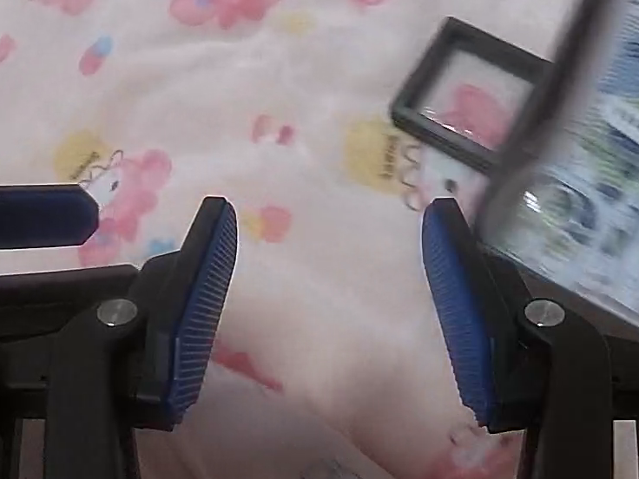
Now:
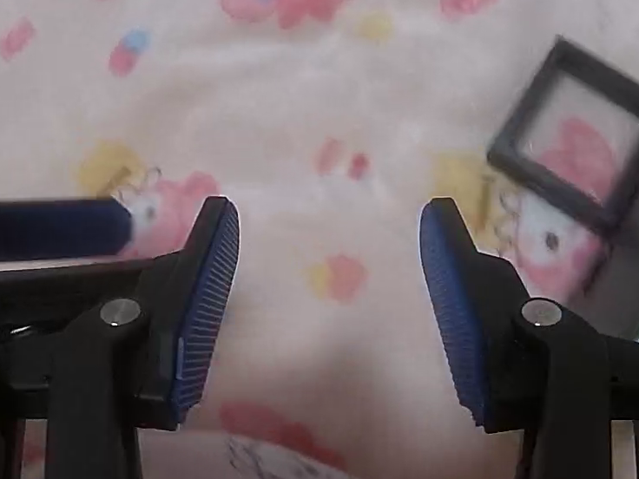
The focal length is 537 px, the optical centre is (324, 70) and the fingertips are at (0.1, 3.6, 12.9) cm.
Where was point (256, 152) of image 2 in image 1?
[201, 128]
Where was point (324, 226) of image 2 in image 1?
[256, 183]
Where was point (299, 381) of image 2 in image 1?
[240, 315]
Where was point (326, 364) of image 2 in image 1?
[262, 297]
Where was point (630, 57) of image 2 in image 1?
[517, 30]
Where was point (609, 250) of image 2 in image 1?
[497, 186]
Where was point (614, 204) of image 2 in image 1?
[503, 151]
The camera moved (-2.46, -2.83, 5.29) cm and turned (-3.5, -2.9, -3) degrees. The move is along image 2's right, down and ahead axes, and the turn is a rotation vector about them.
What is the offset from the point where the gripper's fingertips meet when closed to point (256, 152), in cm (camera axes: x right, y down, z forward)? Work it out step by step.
Same point in image 1: (201, 128)
Lens distortion: small
Without the rotation = (201, 128) rotated by (3.5, 2.9, 3) degrees = (228, 89)
Parallax in y = 89 - 152 = -63 px
Pixels from centre = 89 - 70 = 19 px
Depth = (focal length * move down - pixels from centre * move ahead) / parallax = (537 * (-2.83) - 19 * 5.29) / (-63) = (-1519.71 - 100.51) / (-63) = -1620.22 / (-63) = 25.7 cm
Right of the camera = (x - centre x) * depth / focal length = (256 - 324) * 25.7 / 537 = -3.3 cm
Down from the camera = (y - centre y) * depth / focal length = (152 - 70) * 25.7 / 537 = 3.9 cm
Offset = (right, down, depth) - fingertips = (-3.3, 3.9, 25.7) - (0.1, 3.6, 12.9) = (-3.4, 0.3, 12.8) cm
If I closed now, would that point be between the fingertips? no
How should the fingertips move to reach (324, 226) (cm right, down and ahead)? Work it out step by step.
Same point in image 1: (256, 183)
Lens distortion: small
Without the rotation = (256, 183) rotated by (3.5, 2.9, 3) degrees = (279, 146)
Parallax in y = 146 - 226 = -80 px
Pixels from centre = 146 - 70 = 76 px
Depth = (focal length * move down - pixels from centre * move ahead) / parallax = (537 * (-2.83) - 76 * 5.29) / (-80) = (-1519.71 - 402.04) / (-80) = -1921.75 / (-80) = 24.0 cm
Right of the camera ≈ 0.0 cm
Down from the camera ≈ 7.2 cm
Offset = (right, down, depth) - fingertips = (0.0, 7.2, 24.0) - (0.1, 3.6, 12.9) = (-0.1, 3.6, 11.1) cm
If I closed now, would that point be between the fingertips? no
